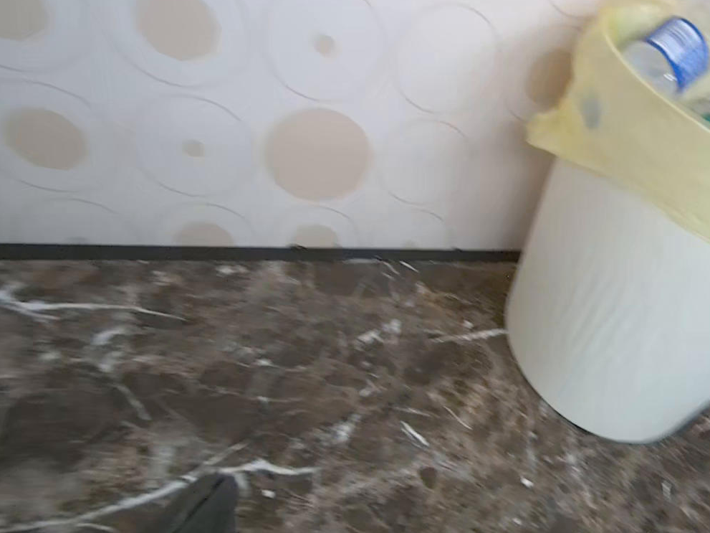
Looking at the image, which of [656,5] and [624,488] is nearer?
[656,5]

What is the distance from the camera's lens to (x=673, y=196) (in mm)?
250

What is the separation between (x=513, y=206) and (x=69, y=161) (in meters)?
0.447

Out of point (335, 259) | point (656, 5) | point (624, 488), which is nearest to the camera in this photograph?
point (656, 5)

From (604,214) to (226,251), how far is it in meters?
0.386

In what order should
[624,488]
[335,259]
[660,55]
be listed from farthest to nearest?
1. [335,259]
2. [624,488]
3. [660,55]

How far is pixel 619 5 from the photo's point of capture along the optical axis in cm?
33.5

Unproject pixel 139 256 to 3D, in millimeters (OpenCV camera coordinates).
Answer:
(-199, -12, 537)

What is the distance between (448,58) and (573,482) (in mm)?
377

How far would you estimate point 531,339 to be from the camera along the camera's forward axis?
43.8cm

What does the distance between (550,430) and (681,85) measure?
1.006 feet

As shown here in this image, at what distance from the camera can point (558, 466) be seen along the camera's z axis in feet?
1.345

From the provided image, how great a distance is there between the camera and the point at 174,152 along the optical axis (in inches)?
19.68

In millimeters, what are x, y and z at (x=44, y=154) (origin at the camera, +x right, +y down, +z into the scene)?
(-260, -95, 497)

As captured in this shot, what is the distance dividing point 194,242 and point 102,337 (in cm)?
13.3

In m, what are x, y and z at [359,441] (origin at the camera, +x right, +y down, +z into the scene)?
(0.009, 0.135, 0.422)

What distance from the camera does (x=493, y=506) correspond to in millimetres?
390

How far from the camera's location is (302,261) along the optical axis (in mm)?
545

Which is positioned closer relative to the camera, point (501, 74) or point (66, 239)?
point (501, 74)

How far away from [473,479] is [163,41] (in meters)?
0.419

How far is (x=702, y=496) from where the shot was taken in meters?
0.393

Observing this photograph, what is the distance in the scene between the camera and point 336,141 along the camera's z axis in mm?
497

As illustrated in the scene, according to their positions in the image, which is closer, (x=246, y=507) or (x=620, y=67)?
(x=620, y=67)
